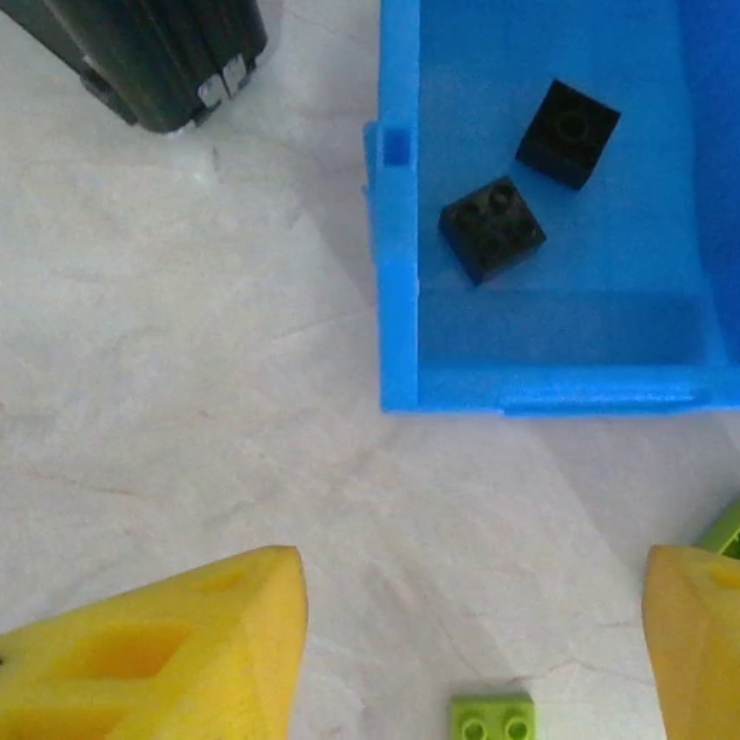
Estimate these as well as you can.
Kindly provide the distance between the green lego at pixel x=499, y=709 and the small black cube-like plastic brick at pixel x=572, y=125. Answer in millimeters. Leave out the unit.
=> 232
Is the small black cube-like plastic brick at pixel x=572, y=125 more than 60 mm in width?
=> no
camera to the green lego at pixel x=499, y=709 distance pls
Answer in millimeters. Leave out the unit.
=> 252
